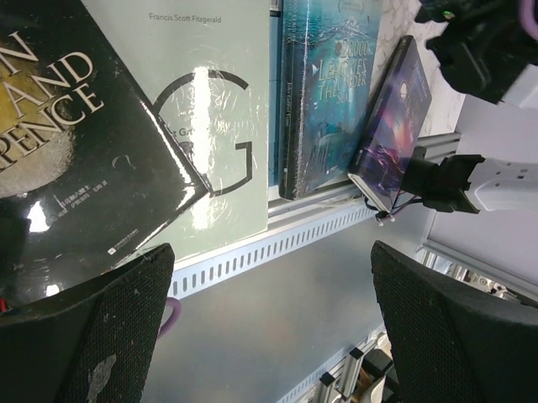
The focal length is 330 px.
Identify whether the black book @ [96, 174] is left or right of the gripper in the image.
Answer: left
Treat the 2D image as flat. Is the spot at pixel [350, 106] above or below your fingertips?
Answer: above
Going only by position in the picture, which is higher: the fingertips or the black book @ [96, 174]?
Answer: the black book @ [96, 174]
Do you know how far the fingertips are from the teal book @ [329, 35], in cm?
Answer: 23.8
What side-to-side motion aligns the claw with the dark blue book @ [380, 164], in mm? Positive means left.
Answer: -152
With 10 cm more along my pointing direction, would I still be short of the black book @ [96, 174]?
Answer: no
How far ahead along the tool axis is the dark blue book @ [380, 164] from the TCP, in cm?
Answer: 25.7
